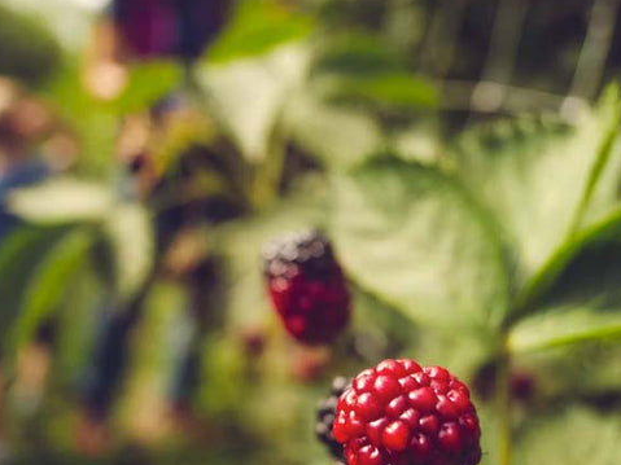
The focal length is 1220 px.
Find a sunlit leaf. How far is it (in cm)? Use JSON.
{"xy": [424, 248], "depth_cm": 22.2}
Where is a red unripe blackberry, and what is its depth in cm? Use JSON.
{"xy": [407, 431], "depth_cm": 17.3}
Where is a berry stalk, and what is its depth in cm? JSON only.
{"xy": [504, 442], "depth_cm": 21.5}
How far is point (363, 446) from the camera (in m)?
0.18
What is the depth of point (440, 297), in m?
0.22
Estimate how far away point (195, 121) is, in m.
0.33
